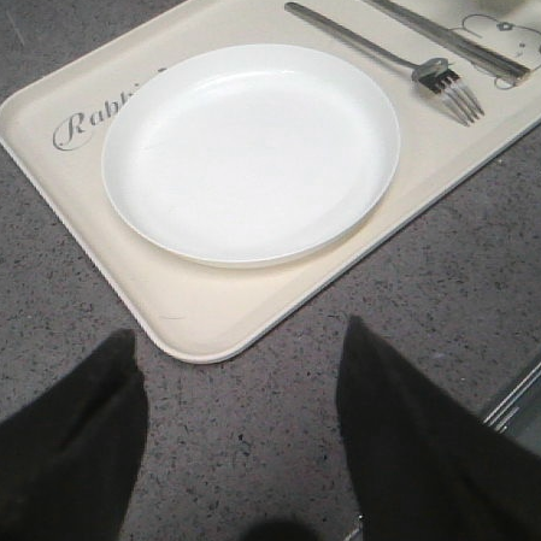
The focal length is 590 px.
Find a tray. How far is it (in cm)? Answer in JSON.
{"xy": [204, 313], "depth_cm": 31.5}
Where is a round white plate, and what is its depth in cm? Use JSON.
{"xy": [252, 153], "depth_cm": 37.8}
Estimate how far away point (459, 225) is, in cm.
33.0
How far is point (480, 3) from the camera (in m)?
0.441
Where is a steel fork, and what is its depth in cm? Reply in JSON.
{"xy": [434, 75], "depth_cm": 38.7}
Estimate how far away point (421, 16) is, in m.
0.440
